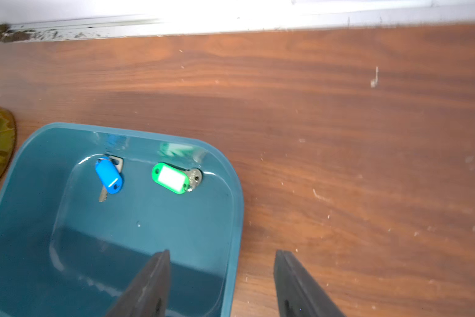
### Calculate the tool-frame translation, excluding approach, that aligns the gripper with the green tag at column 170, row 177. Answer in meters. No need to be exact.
0.05 left / 0.04 down

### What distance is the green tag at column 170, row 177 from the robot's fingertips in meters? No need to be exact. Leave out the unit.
0.14

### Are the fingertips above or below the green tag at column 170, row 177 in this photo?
below

